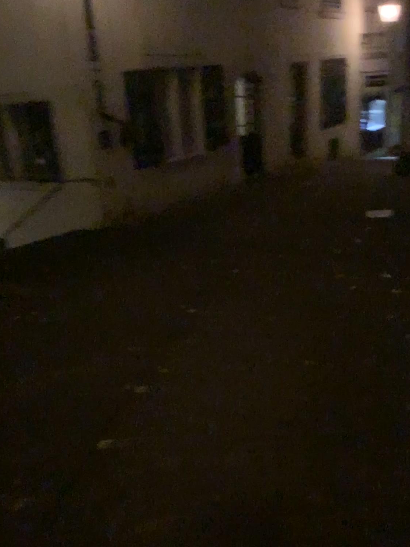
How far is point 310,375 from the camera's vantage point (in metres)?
3.87

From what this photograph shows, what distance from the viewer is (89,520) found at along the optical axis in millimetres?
2536

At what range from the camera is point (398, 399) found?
11.0 ft

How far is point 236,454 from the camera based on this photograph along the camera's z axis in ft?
9.76

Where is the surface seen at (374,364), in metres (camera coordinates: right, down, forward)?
(1.14, 0.61, 3.91)

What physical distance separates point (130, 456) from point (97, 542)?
0.70m

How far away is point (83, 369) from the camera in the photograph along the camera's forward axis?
14.4ft

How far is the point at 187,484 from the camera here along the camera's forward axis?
2.74 meters

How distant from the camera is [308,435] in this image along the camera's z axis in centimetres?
309

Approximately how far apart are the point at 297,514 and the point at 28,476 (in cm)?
139

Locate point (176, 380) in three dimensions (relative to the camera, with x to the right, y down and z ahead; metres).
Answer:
(-0.20, 0.76, 4.07)

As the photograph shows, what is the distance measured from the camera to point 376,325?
15.2 feet

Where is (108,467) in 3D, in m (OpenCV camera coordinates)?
(-0.50, 1.01, 2.97)

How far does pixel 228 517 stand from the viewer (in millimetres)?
2450

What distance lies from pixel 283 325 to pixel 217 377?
1.11m
